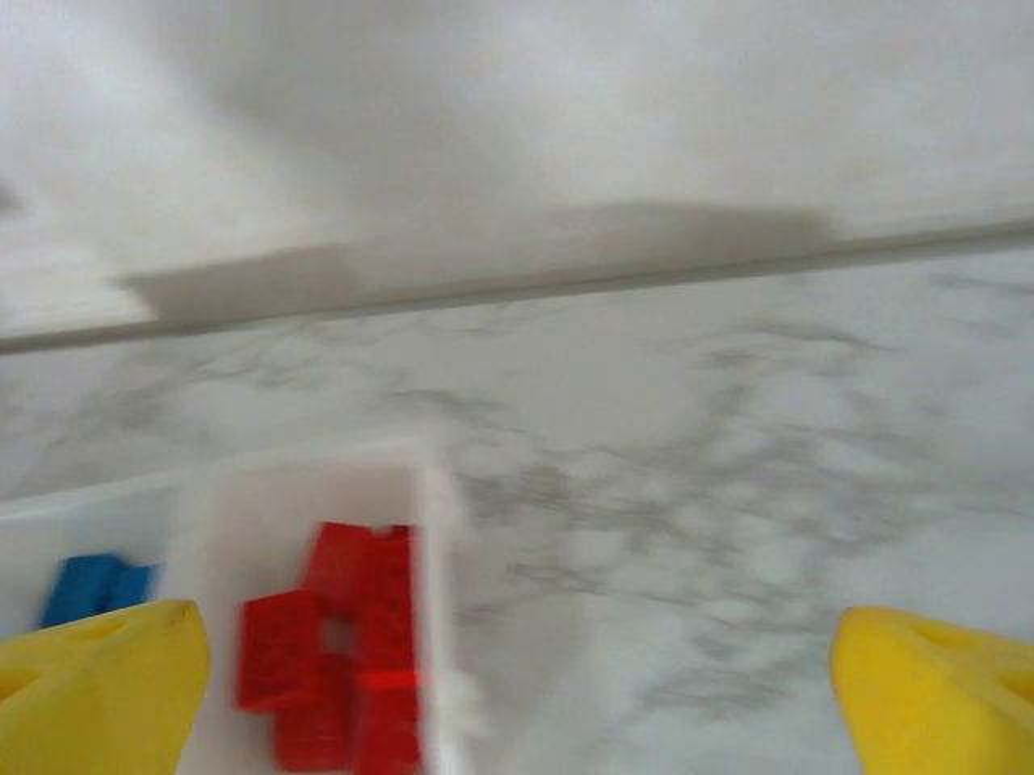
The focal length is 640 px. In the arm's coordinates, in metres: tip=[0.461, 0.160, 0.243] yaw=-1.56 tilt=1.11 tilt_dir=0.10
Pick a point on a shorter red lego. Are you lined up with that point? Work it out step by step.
Shorter red lego: pixel (314, 733)
Where the gripper would land if it went straight down: below the picture
Offset right in the picture ≈ -0.133 m
Offset up in the picture ≈ 0.026 m
Picture right, in the arm's axes = (cos(yaw), sin(yaw)) = (cos(-1.56), sin(-1.56)) = (0.011, -1.000)
Picture up, in the arm's axes = (-sin(yaw), cos(yaw)) = (1.000, 0.011)
Move = offset right × picture right + offset up × picture up = -0.133 × (0.011, -1.000) + 0.026 × (1.000, 0.011) = (0.025, 0.133) m
Goal = tip + move = (0.461, 0.160) + (0.025, 0.133) = (0.486, 0.293) m
Length of the move = √(0.025² + 0.133²) = 0.135 m
Lined up (within 0.02 m)? 0.135 ≥ 0.02, so no
